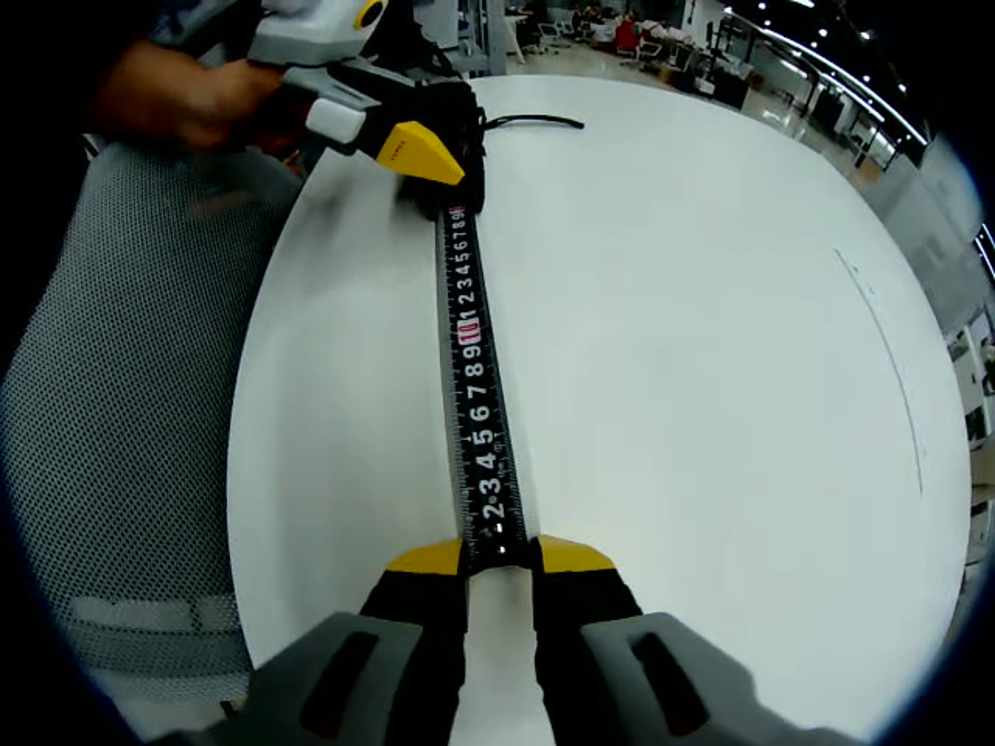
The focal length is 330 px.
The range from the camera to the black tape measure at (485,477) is 122 mm.
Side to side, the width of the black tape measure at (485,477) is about 23 mm.
